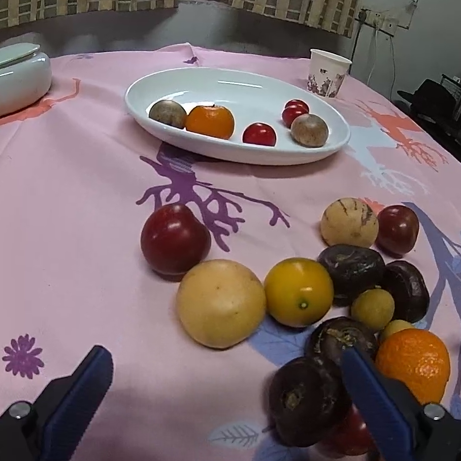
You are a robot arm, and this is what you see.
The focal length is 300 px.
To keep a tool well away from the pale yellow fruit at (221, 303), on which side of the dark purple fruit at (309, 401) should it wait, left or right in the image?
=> right
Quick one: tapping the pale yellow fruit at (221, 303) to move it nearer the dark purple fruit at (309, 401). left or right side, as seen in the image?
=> left
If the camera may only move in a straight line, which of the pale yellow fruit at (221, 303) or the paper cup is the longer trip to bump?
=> the paper cup
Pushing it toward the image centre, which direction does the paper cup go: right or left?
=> left
